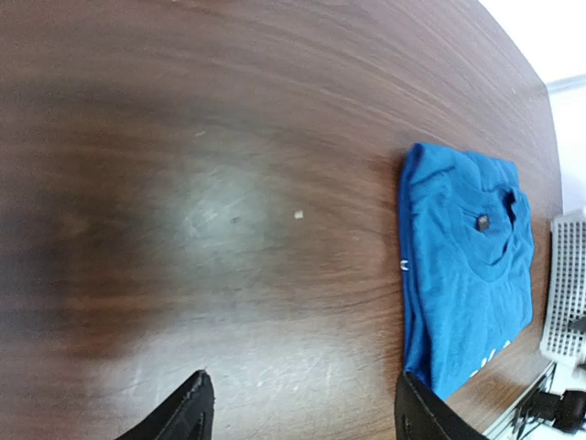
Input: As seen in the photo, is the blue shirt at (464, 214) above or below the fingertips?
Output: Above.
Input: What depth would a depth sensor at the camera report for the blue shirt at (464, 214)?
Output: Roughly 24.8 cm.
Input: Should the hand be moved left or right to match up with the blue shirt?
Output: Right.
